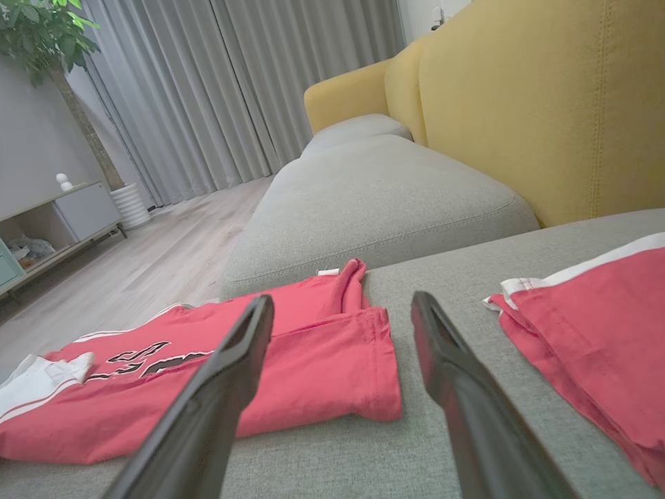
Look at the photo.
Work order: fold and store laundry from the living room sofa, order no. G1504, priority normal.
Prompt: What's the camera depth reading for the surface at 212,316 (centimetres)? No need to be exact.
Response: 38

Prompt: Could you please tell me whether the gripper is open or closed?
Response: The gripper is open, with a clear gap between its two fingers.

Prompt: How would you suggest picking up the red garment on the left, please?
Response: Please pinch a raised fold of the fabric gently and lift it slowly so that it doesn't snag or stretch.

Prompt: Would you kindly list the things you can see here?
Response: I can see red and white garments, a sofa with grey cushions and a yellow back, grey curtains, a potted plant, a low cabinet and a wooden floor.

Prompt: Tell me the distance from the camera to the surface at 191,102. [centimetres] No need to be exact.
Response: 345

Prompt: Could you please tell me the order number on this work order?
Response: G1504

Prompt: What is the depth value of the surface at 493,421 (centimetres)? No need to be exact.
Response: 6

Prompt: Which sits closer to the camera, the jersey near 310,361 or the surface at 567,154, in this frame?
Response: jersey near 310,361

